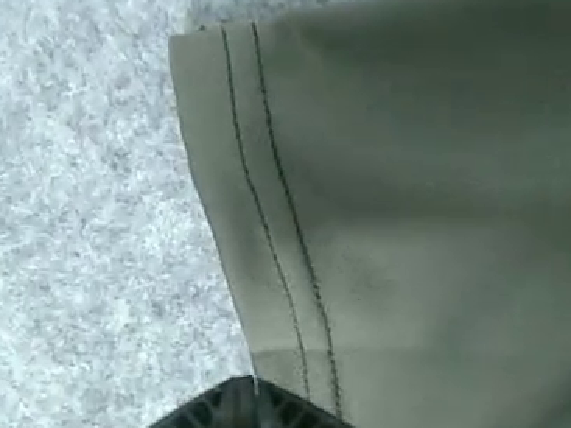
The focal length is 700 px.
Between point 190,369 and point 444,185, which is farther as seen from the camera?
point 190,369

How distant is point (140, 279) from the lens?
18.1 centimetres

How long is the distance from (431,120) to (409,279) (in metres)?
0.037

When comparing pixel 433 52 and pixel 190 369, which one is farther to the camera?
pixel 190 369

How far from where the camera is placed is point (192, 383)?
183mm

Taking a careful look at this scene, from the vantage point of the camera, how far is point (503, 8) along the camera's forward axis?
0.528 feet

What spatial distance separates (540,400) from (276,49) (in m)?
0.107

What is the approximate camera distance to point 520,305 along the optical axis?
16.9cm

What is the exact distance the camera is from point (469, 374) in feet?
0.562

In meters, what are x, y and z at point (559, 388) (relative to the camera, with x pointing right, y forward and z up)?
(0.068, 0.172, -0.043)

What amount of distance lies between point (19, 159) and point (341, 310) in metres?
0.088

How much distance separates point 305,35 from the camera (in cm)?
16.1

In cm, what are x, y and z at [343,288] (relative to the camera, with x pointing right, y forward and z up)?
(1.3, 16.0, -1.7)

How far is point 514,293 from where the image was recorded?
16.8cm

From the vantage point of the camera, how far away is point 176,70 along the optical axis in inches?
6.41

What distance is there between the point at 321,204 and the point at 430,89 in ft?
0.120

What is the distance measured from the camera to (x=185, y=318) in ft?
0.594

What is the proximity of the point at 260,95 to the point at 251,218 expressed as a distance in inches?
1.09

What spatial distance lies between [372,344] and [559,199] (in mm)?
55

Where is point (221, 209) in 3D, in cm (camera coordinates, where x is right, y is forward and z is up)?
(-1.5, 16.6, 0.1)
